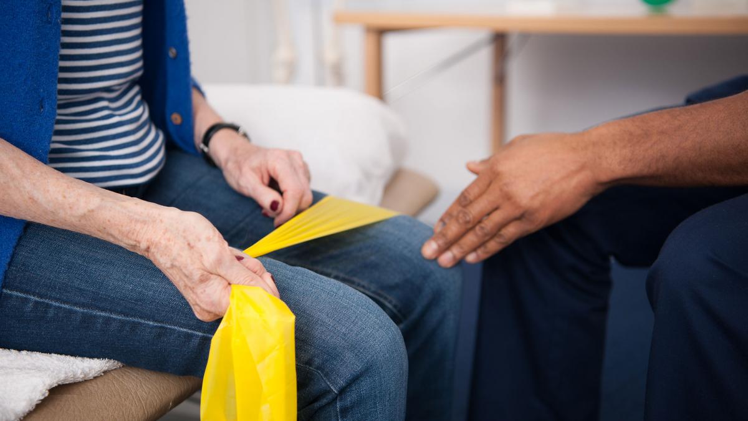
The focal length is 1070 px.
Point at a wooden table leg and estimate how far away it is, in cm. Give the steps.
Location: (498, 93)
Endpoints: (495, 151), (500, 33)
Size in the image = √((500 - 495)² + (151 - 33)²) = 118 px
Physical size ≈ 34.9 cm
Depth = focal length × physical size / size in the image = 1070 × 34.9 / 118 = 316.5 cm
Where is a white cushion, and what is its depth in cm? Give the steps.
Location: (321, 133)
Endpoints: (202, 86), (399, 164)
Size in the image = √((399 - 202)² + (164 - 86)²) = 212 px
Physical size ≈ 38.6 cm
Depth = focal length × physical size / size in the image = 1070 × 38.6 / 212 = 194.8 cm
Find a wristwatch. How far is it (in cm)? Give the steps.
Location: (210, 136)
Endpoints: (199, 151), (238, 124)
Size in the image = √((238 - 199)² + (151 - 124)²) = 47 px
Physical size ≈ 7.0 cm
Depth = focal length × physical size / size in the image = 1070 × 7.0 / 47 = 159.4 cm
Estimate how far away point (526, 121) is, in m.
3.395
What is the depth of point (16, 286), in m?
1.270
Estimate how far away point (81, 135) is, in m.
1.392
